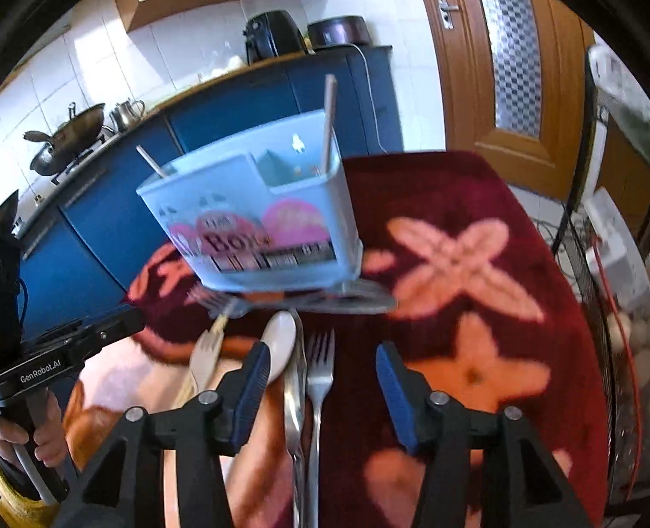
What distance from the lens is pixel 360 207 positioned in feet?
1.05

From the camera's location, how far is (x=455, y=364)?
0.15 m

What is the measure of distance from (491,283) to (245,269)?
0.746ft

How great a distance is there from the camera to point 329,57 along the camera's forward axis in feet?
2.80

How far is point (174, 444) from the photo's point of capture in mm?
58

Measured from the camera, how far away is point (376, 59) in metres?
1.04

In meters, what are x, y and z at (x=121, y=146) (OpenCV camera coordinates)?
(-0.525, -0.320, 0.479)

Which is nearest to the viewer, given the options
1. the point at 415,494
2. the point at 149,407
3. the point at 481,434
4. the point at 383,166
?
the point at 481,434

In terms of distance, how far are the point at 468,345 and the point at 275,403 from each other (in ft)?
0.47

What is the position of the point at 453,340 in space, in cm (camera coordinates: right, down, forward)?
(9.2, 5.3, 16.4)

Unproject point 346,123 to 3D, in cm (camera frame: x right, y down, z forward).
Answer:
(9.8, -64.8, 108.1)

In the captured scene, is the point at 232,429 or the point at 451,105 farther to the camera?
the point at 451,105

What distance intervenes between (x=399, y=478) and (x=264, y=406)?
0.10 metres

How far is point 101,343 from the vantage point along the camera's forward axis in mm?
124

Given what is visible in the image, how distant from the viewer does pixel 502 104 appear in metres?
0.90

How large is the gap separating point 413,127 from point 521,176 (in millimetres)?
694

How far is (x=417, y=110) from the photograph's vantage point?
1.28 metres

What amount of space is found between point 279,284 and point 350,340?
0.314 ft

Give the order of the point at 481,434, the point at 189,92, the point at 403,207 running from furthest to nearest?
1. the point at 189,92
2. the point at 403,207
3. the point at 481,434

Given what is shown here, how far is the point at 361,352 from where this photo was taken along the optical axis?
17.7 centimetres

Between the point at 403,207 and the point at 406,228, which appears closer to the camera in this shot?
the point at 406,228

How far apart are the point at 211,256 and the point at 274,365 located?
127 millimetres
